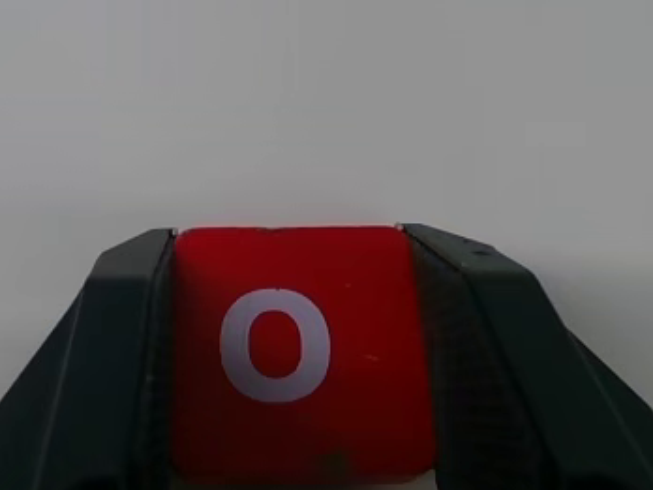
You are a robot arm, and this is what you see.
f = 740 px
distance from camera to the spot at (x=171, y=412) (inches)? Tell me briefly.
Maybe 3.3 inches.
Tell which is farther away: the spot at (x=316, y=393) or the spot at (x=27, y=428). Answer in a sentence.
My answer is the spot at (x=316, y=393).
What's the distance to the spot at (x=132, y=323) from the camera position (inches)? Tell me briefly.
Close to 2.8 inches.
Is the spot at (x=134, y=263) at less than 8 inches from the camera?
yes
